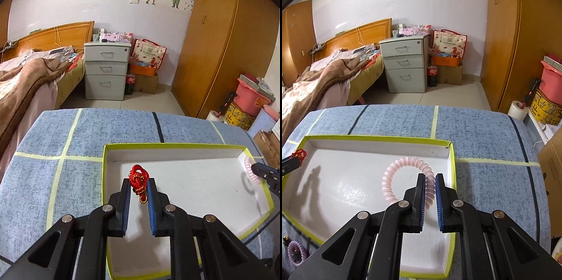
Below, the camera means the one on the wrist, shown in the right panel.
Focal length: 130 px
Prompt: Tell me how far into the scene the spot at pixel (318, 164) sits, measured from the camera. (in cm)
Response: roughly 18.1 cm

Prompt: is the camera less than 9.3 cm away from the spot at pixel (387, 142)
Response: no

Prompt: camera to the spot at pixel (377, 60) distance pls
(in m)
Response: roughly 1.013 m

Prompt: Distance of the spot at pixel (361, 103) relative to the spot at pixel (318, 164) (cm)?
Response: roughly 99.4 cm

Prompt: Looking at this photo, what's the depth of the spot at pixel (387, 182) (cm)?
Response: roughly 12.1 cm

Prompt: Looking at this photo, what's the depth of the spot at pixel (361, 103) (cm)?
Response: roughly 104.0 cm

